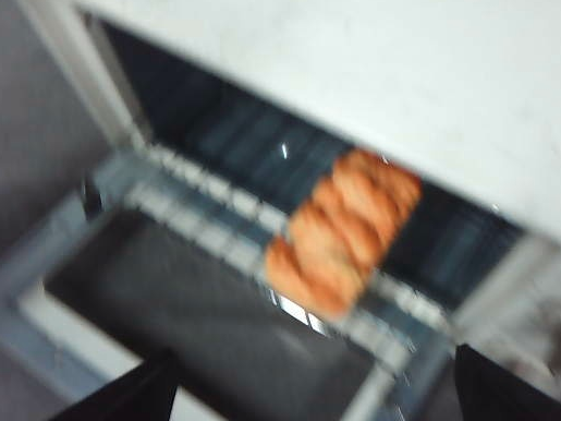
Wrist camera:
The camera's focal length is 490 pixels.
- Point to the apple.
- apple not visible
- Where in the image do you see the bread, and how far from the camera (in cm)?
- (341, 233), 26.3 cm
